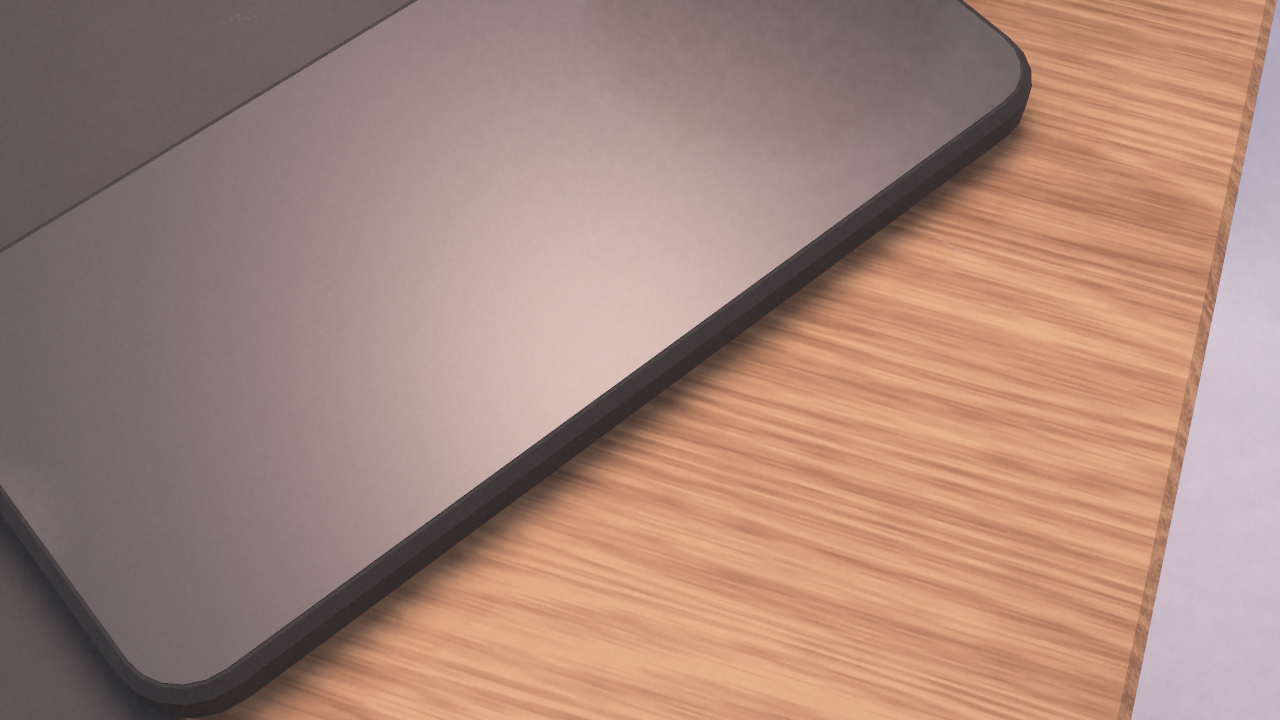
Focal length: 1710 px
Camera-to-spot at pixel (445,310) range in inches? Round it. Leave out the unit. 9
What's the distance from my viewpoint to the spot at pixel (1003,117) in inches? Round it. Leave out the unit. 10
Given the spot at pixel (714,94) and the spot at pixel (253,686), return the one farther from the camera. spot at pixel (714,94)
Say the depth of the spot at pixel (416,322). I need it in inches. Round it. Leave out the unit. 9
